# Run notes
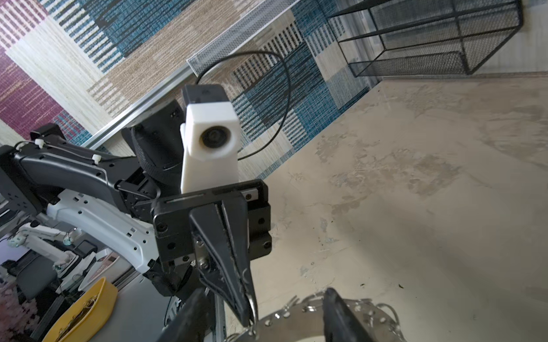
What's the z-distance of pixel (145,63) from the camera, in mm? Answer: 599mm.
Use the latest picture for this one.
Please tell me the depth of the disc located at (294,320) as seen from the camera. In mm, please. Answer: 124mm.
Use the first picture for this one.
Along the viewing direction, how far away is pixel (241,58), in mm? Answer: 667mm.
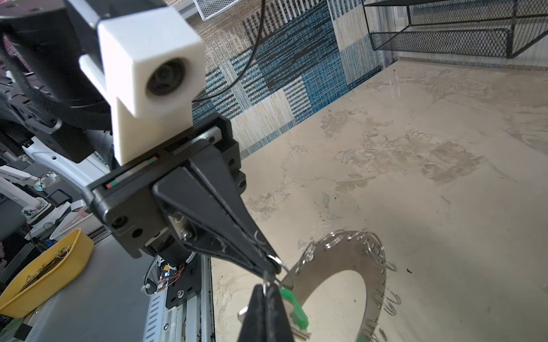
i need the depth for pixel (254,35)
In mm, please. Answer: 614mm.
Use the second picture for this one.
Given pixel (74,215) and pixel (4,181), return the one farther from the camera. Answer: Pixel (4,181).
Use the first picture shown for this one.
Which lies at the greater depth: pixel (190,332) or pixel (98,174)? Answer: Pixel (98,174).
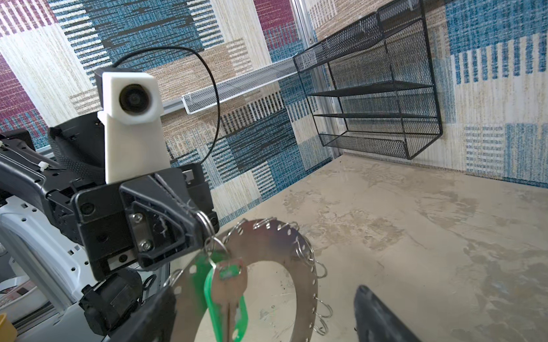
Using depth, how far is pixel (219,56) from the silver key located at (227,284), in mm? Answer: 724mm.
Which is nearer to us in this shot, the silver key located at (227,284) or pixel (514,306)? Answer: The silver key located at (227,284).
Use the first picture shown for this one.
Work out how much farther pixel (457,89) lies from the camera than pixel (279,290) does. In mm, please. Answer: 106mm.
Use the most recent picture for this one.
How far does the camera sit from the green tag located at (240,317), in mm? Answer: 129mm.
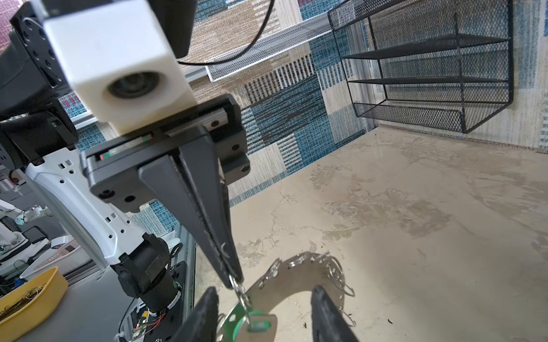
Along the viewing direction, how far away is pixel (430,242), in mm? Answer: 366mm.
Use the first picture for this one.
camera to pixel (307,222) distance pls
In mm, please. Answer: 485mm.
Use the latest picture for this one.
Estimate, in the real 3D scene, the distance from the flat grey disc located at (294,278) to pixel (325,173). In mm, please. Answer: 549mm.
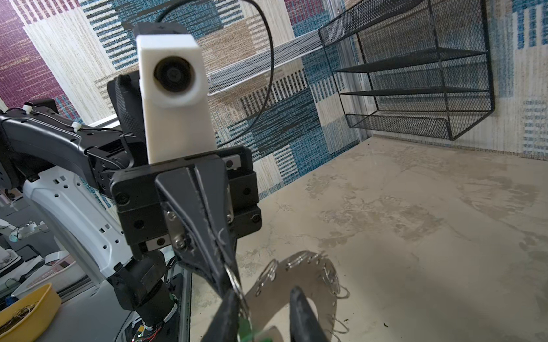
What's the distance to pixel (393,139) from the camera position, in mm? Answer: 739mm.
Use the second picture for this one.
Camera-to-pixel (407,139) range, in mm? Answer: 446mm.
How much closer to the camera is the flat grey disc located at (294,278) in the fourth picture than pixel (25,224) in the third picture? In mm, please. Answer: 196mm.
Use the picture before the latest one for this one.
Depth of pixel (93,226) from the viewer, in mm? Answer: 351mm.
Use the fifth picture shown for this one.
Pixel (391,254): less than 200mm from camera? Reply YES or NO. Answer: NO.
